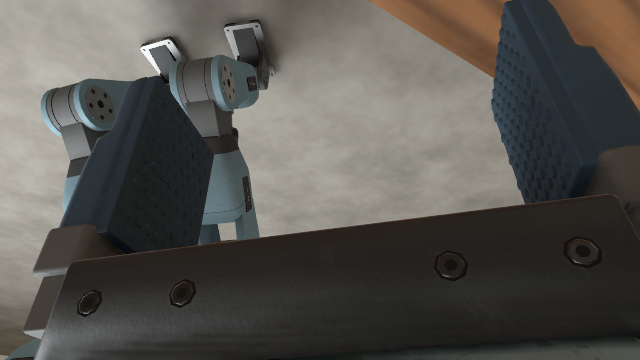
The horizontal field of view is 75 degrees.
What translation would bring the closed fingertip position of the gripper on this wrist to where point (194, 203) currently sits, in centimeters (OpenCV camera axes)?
(-4.3, 3.4, 0.4)

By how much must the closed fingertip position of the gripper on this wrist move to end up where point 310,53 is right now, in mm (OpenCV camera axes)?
(-37, -420, 1358)

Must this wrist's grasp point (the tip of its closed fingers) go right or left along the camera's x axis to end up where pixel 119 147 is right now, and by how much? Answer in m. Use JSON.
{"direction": "left", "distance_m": 0.054}

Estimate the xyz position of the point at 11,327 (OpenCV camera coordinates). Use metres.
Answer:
(-2.944, 1.407, 4.010)

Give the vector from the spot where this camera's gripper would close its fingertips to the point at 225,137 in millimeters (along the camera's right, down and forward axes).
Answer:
(-225, -72, 856)

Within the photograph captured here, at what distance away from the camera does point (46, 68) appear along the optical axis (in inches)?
60.48

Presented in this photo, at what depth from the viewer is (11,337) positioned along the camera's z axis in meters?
4.276

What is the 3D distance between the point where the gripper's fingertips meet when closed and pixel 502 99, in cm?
4.9

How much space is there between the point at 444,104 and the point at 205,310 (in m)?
1.731

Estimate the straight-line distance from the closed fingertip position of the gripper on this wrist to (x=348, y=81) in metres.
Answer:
1.505

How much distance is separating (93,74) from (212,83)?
2.913 feet

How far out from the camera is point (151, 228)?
0.107 meters

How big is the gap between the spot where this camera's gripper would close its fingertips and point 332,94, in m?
1.545

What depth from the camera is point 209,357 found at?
62mm

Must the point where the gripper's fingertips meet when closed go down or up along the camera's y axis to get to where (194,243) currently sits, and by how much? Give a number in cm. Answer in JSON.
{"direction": "down", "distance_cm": 4.7}

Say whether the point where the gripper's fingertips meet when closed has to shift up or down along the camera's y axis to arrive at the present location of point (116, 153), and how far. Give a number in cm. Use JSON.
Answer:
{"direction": "down", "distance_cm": 2.1}

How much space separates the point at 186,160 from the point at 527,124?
0.316 feet

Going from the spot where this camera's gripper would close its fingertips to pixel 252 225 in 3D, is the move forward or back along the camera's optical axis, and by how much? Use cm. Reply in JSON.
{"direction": "forward", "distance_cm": 92.8}

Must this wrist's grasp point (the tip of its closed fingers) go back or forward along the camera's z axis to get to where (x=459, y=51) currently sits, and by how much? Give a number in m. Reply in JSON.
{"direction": "forward", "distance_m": 0.468}

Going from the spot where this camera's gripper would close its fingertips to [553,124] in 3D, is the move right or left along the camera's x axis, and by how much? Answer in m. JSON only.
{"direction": "right", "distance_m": 0.043}
